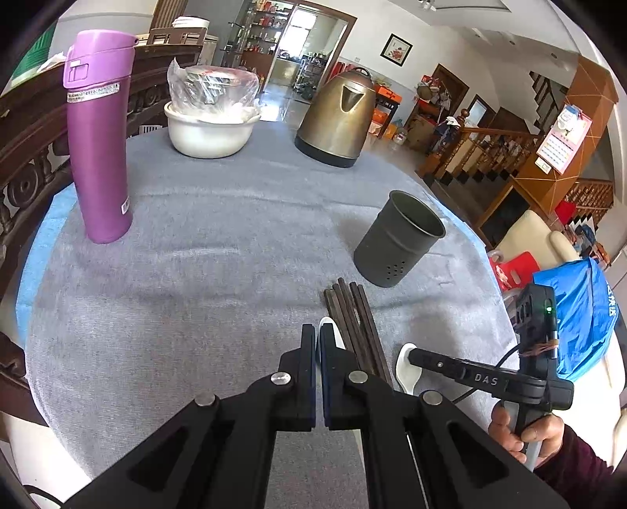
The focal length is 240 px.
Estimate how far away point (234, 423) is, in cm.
6.2
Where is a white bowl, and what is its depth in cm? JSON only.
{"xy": [212, 133], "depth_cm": 30.9}
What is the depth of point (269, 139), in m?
0.48
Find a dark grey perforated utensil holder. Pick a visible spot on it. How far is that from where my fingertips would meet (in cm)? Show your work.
Where the fingertips would meet: at (312, 331), depth ≈ 13.1 cm
Dark grey perforated utensil holder: at (396, 243), depth ≈ 25.1 cm
Ahead = object depth − fingertip depth = 25.1 − 13.1 = 12.0 cm
Right of the fingertips ≈ 9.1 cm
Down from the fingertips ≈ -6.2 cm
Straight-line distance = √(ahead² + right² + down²) = √(12.0² + 9.1² + (-6.2)²) = 16.3 cm
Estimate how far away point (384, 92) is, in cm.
297.8
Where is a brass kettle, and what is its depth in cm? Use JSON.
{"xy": [337, 118], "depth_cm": 41.7}
